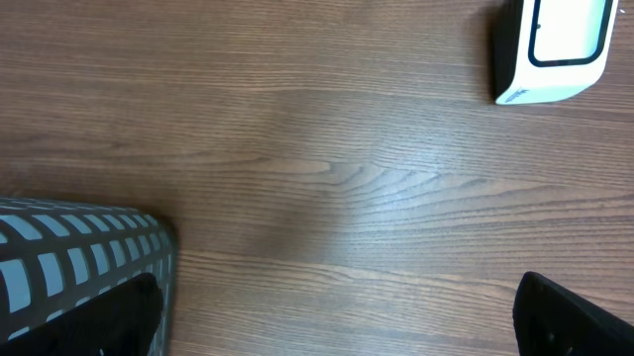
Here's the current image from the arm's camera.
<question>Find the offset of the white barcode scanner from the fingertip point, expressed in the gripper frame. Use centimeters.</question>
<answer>Right: 22.9 cm; up: 6.4 cm; forward: 27.1 cm</answer>
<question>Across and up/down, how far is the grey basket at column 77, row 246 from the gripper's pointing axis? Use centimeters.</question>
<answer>Left: 15.4 cm; down: 5.7 cm</answer>
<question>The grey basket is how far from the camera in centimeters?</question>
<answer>20.5 cm</answer>
